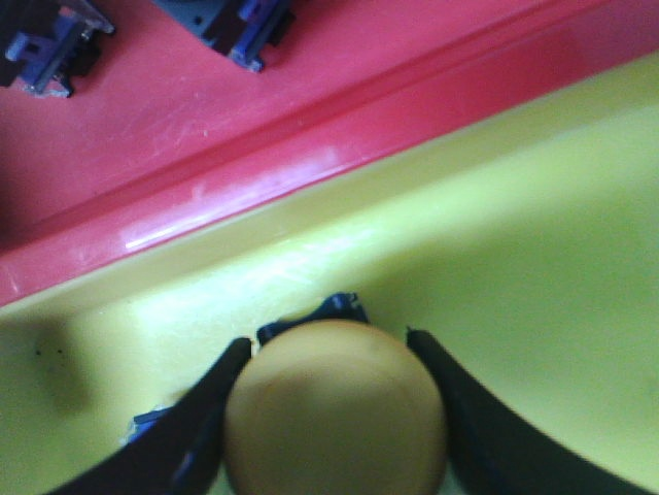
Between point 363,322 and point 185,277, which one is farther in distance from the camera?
point 185,277

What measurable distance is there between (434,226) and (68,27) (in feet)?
0.402

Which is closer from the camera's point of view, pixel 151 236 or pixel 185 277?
pixel 151 236

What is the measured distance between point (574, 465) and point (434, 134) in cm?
7.9

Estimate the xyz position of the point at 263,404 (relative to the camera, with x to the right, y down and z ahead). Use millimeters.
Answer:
(-10, 28, 84)

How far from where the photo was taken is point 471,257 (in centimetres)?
15.7

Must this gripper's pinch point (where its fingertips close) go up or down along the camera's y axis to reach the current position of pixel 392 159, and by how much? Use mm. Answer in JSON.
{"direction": "up", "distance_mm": 51}

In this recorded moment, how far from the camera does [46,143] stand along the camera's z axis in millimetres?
178

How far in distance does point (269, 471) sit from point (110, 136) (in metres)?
0.132

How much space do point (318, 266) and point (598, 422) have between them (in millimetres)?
98

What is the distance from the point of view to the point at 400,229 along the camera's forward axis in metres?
0.160

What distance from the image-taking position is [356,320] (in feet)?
0.409

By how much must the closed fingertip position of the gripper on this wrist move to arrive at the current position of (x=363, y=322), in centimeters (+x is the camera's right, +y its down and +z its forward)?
(0.7, -1.0, 1.3)

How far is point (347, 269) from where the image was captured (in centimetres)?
16.5

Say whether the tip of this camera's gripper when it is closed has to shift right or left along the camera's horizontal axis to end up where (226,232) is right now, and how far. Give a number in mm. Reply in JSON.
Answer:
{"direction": "left", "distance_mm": 32}

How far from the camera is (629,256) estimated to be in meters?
0.148

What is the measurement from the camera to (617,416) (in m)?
0.155

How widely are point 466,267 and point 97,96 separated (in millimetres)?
134

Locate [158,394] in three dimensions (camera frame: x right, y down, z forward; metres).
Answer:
(-0.061, 0.058, 0.186)

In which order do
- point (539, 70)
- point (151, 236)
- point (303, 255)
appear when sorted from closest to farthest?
point (539, 70) → point (151, 236) → point (303, 255)

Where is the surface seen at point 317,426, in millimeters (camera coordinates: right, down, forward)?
(-1, 31, 82)

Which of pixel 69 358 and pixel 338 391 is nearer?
pixel 338 391

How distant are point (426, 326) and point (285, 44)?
0.099m

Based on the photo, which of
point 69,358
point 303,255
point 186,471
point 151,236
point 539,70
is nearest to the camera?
point 186,471

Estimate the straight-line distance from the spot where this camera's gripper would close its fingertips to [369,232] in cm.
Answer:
5.7

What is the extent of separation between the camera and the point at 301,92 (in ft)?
0.518

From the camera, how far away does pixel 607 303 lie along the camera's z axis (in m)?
0.151
